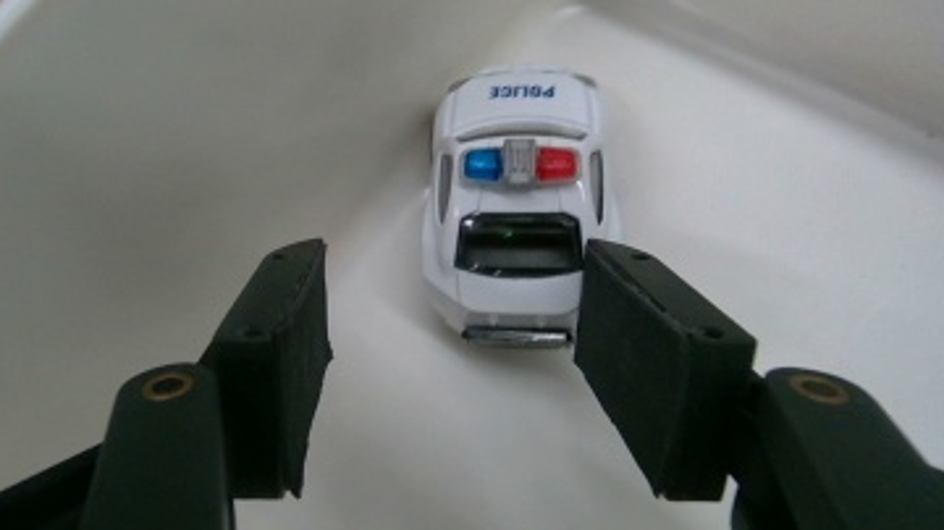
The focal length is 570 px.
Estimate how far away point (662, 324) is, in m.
0.073
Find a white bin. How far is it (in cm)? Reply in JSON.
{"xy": [169, 124], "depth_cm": 8.7}
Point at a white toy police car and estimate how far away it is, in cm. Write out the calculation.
Location: (520, 203)
Edges: (428, 207), (612, 207)
Size in pixels = 612 - 428 = 184 px
Physical size ≈ 3.7 cm
Distance = focal length × physical size / size in pixels = 570 × 3.7 / 184 = 11.5 cm
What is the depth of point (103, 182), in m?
0.083
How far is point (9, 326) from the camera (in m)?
0.084
